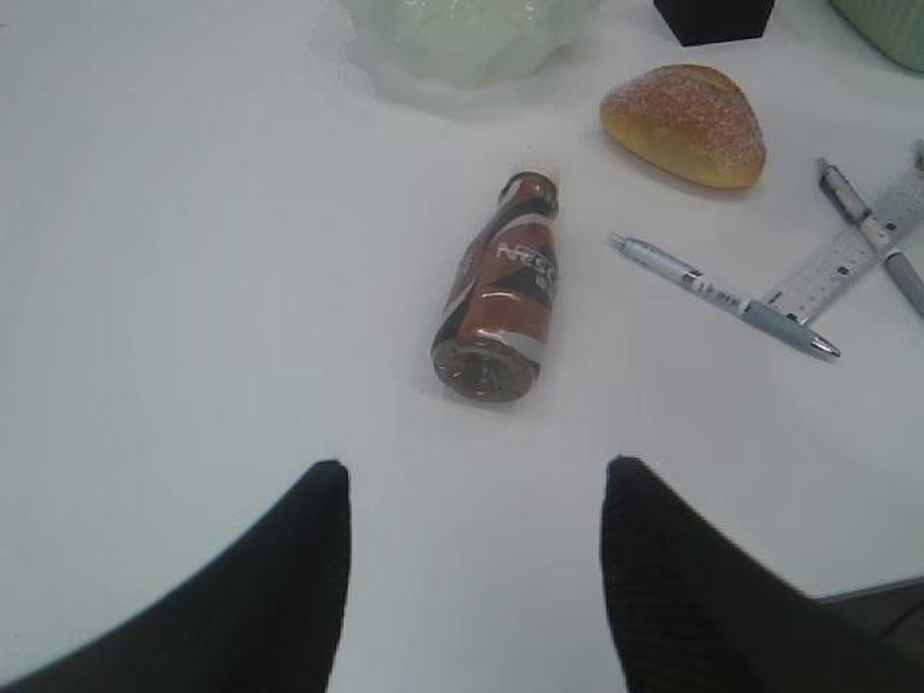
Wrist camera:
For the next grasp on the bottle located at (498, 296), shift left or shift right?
right

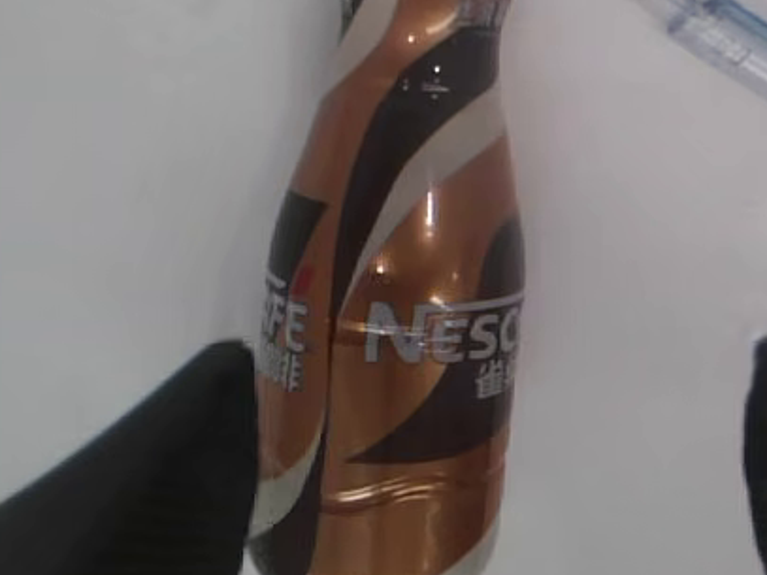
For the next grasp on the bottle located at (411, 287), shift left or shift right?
left

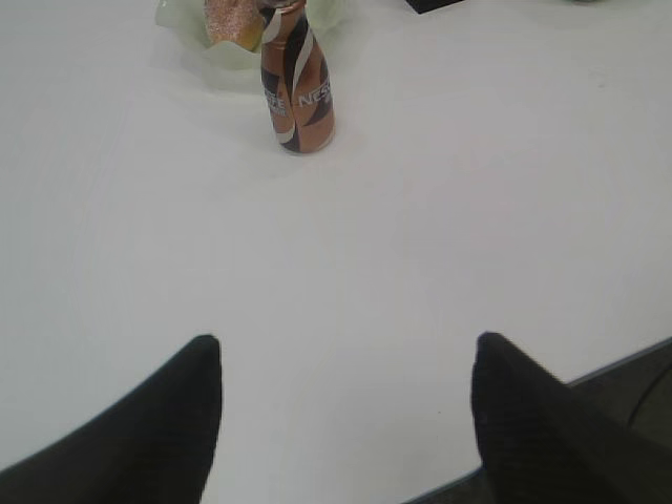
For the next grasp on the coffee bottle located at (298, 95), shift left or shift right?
left

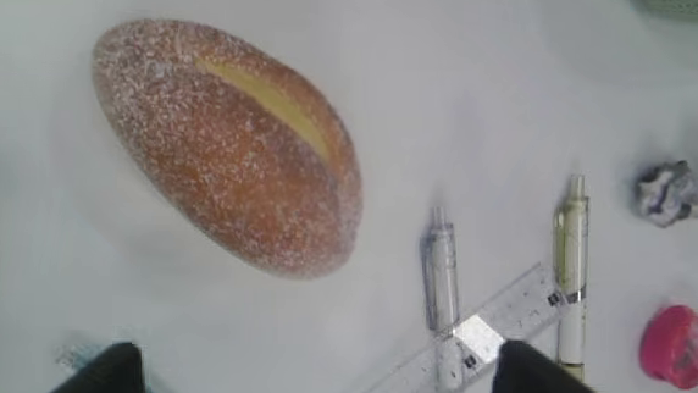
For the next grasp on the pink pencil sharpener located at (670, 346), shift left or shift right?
right

